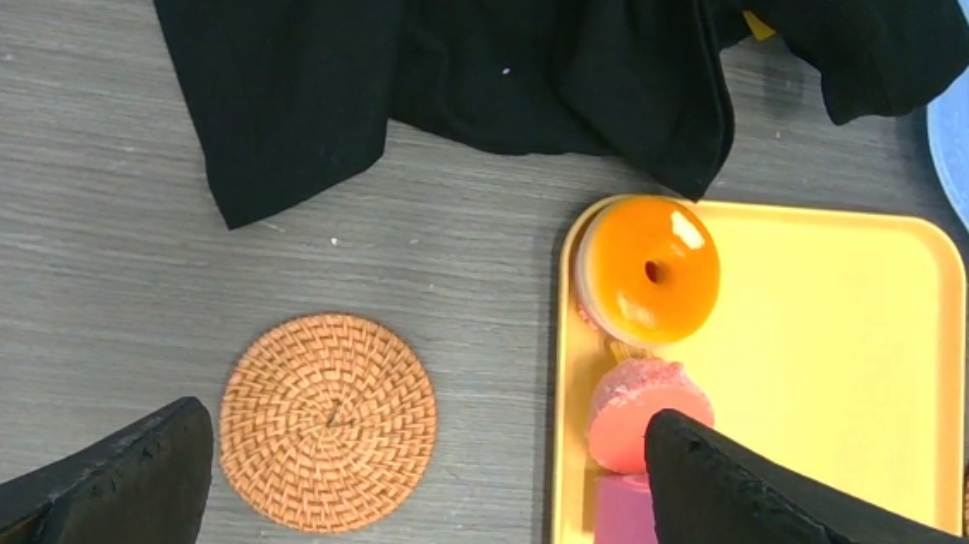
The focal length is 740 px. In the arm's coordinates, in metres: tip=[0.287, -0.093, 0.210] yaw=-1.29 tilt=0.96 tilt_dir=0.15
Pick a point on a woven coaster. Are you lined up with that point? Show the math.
Woven coaster: at (327, 414)
Where the gripper would land, going straight down: (348, 405)
Gap right in the image ≈ -0.009 m
Gap up in the image ≈ -0.004 m
Image right, in the arm's axes = (cos(yaw), sin(yaw)) = (cos(-1.29), sin(-1.29)) = (0.277, -0.961)
Image up, in the arm's axes = (-sin(yaw), cos(yaw)) = (0.961, 0.277)
Move = gap right * image right + gap up * image up = -0.009 * (0.277, -0.961) + (-0.004) * (0.961, 0.277) = (-0.006, 0.008) m
New position = tip + move = (0.287, -0.093) + (-0.006, 0.008) = (0.281, -0.085) m
Distance to move = sqrt((-0.006)^2 + 0.008^2) = 0.010 m
Lined up (within 0.02 m)? 0.010 < 0.02, so yes
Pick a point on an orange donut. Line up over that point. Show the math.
Orange donut: at (646, 273)
Where the gripper would land, going straight down: (348, 405)
Gap right in the image ≈ 0.134 m
Gap up in the image ≈ 0.061 m
Image right, in the arm's axes = (cos(yaw), sin(yaw)) = (cos(-1.29), sin(-1.29)) = (0.277, -0.961)
Image up, in the arm's axes = (-sin(yaw), cos(yaw)) = (0.961, 0.277)
Move = gap right * image right + gap up * image up = 0.134 * (0.277, -0.961) + 0.061 * (0.961, 0.277) = (0.096, -0.112) m
New position = tip + move = (0.287, -0.093) + (0.096, -0.112) = (0.383, -0.205) m
Distance to move = sqrt(0.096^2 + (-0.112)^2) = 0.148 m
Lined up before the move (within 0.02 m)? 0.148 >= 0.02, so no
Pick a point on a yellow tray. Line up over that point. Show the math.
Yellow tray: at (823, 354)
Where the gripper would land, going straight down: (348, 405)
Gap right in the image ≈ 0.242 m
Gap up in the image ≈ 0.026 m
Image right, in the arm's axes = (cos(yaw), sin(yaw)) = (cos(-1.29), sin(-1.29)) = (0.277, -0.961)
Image up, in the arm's axes = (-sin(yaw), cos(yaw)) = (0.961, 0.277)
Move = gap right * image right + gap up * image up = 0.242 * (0.277, -0.961) + 0.026 * (0.961, 0.277) = (0.092, -0.225) m
New position = tip + move = (0.287, -0.093) + (0.092, -0.225) = (0.379, -0.318) m
Distance to move = sqrt(0.092^2 + (-0.225)^2) = 0.243 m
Lined up before the move (within 0.02 m)? 0.243 >= 0.02, so no
